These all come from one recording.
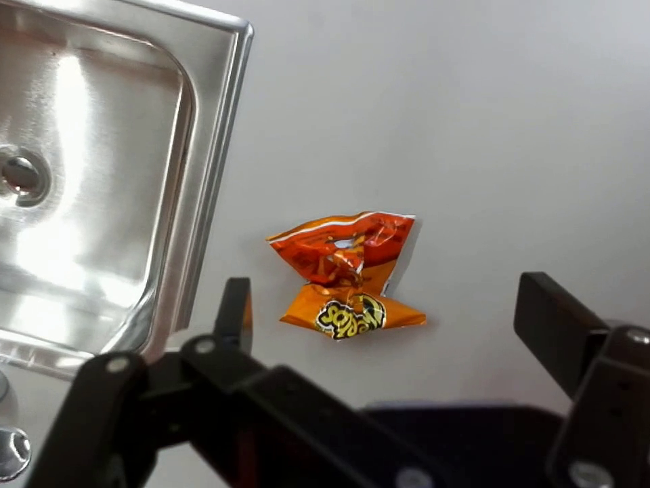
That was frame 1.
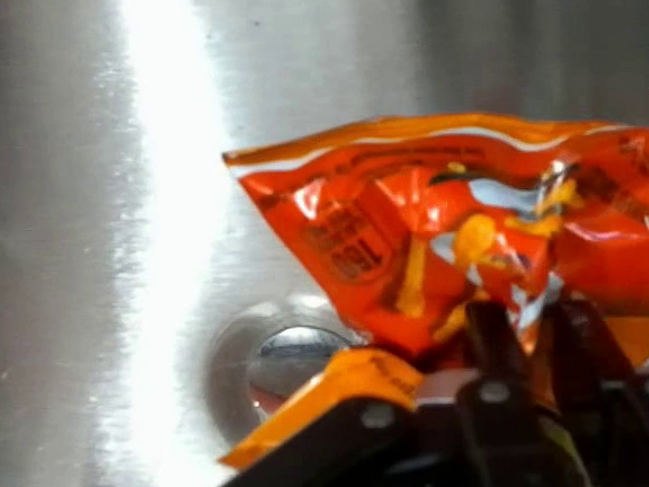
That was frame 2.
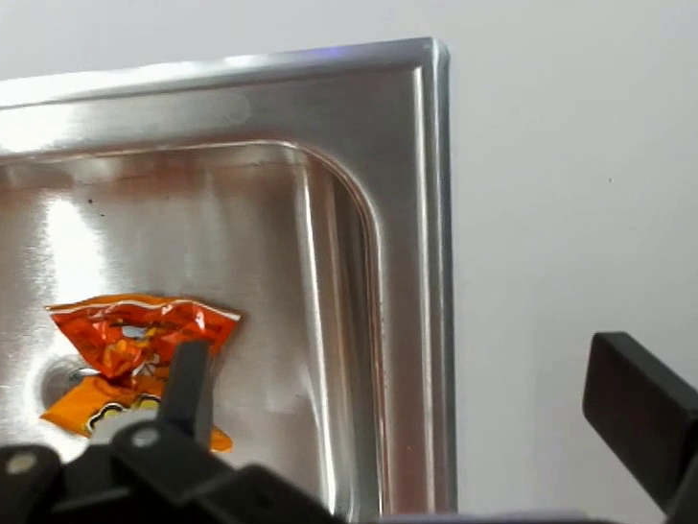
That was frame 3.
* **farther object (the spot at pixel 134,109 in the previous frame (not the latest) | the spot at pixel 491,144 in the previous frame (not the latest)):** The spot at pixel 134,109 in the previous frame (not the latest)
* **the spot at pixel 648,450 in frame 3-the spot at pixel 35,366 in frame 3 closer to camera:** The spot at pixel 648,450 in frame 3
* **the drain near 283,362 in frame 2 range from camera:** 260 millimeters
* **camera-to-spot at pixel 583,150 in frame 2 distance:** 151 millimeters
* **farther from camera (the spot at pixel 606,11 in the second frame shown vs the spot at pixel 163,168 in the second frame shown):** The spot at pixel 163,168 in the second frame shown
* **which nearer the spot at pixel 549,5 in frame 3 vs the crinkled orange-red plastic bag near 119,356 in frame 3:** The spot at pixel 549,5 in frame 3
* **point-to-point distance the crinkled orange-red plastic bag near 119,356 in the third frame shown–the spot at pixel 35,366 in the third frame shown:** 98 millimeters
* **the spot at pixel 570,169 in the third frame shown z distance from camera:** 299 millimeters
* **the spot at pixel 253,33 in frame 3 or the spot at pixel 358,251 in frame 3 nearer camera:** The spot at pixel 253,33 in frame 3
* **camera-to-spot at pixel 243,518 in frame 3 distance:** 85 millimeters
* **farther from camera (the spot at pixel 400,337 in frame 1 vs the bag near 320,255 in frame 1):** The spot at pixel 400,337 in frame 1
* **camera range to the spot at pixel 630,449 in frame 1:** 76 millimeters
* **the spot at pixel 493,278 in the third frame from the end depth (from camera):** 431 millimeters
